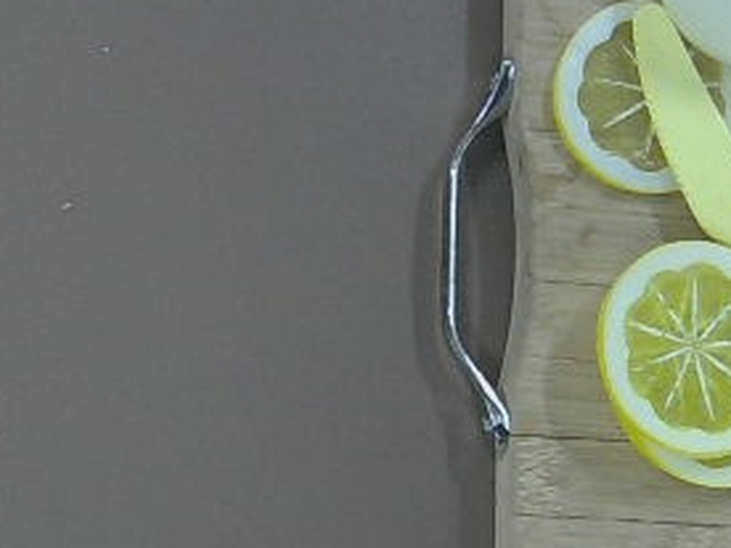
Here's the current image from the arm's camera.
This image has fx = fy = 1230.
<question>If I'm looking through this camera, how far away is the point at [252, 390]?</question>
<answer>Depth: 35.1 cm.</answer>
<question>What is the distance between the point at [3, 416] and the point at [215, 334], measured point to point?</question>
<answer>I'd say 6.4 cm.</answer>
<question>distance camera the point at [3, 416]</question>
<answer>The camera is 33.4 cm from the point at [3, 416].</answer>
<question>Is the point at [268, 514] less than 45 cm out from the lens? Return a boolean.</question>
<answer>true</answer>
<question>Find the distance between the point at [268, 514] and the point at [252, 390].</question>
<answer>roughly 3.6 cm</answer>
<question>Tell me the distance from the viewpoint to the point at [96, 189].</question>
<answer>I'd estimate 35.1 cm.</answer>
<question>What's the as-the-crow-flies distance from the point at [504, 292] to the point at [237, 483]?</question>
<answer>It's about 9.8 cm.</answer>
